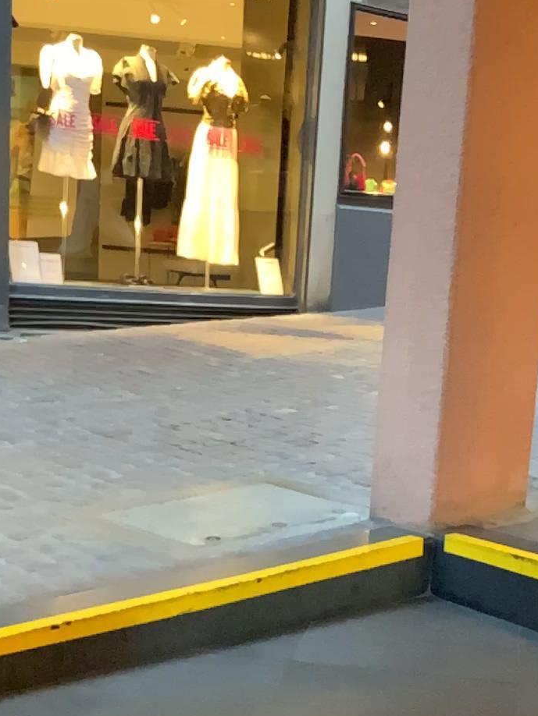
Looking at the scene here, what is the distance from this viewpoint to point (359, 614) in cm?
358

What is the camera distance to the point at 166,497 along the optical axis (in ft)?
14.0

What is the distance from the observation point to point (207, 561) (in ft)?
11.8

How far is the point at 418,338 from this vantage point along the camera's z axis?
3971 mm

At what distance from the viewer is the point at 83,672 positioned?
3.00 m

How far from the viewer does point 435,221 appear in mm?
3884

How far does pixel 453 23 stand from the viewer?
3744 millimetres

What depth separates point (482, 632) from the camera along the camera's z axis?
11.5 feet

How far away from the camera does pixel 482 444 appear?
397cm
